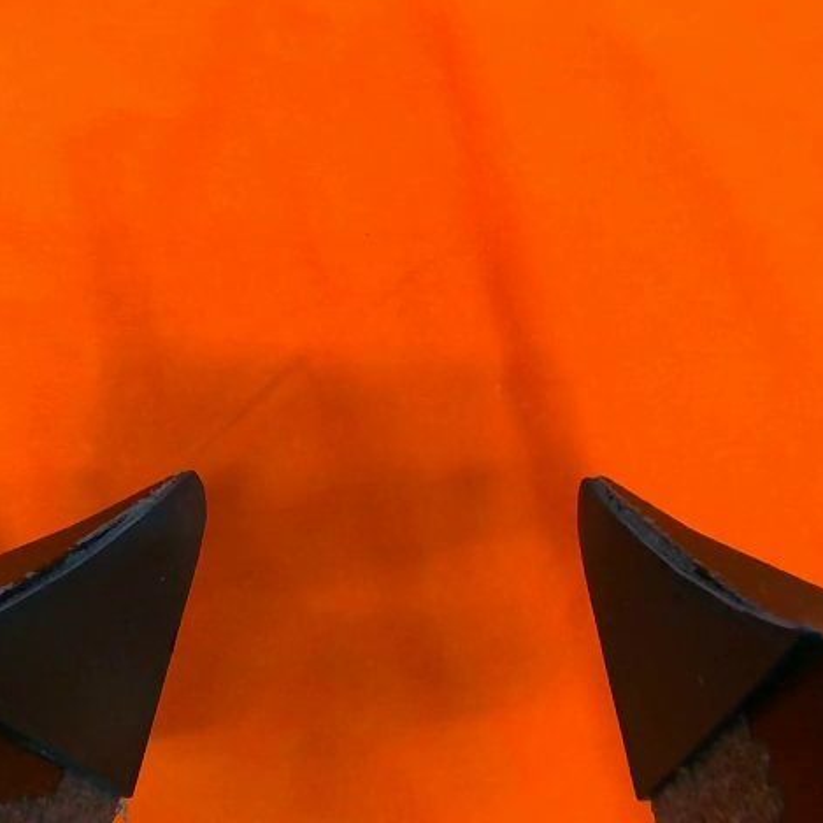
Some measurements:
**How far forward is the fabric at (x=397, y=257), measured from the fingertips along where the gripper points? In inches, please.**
3 inches.

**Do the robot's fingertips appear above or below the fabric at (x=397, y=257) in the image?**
Below.

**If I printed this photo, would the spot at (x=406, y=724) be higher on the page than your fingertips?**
No.

